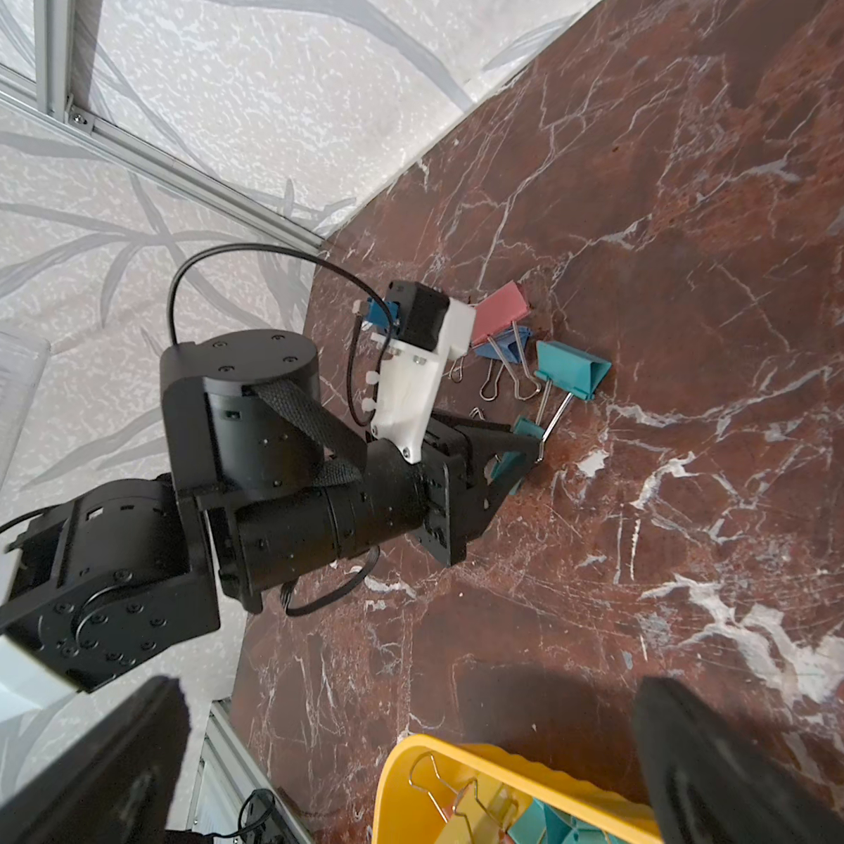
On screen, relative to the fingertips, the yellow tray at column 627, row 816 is lower.
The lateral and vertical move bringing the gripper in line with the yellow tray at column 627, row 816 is 9.0 cm right and 13.4 cm down.
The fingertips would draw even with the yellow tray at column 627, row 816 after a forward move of 4.6 cm.
